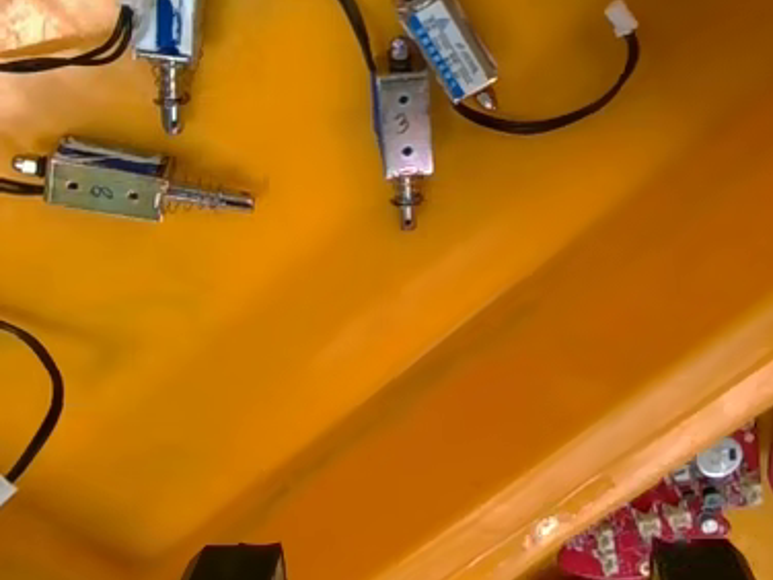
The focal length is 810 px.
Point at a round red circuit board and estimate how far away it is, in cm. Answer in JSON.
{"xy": [689, 504], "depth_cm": 29.1}
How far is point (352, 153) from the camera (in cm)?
23.1
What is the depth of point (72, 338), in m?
0.25
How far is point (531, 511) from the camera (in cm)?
21.1
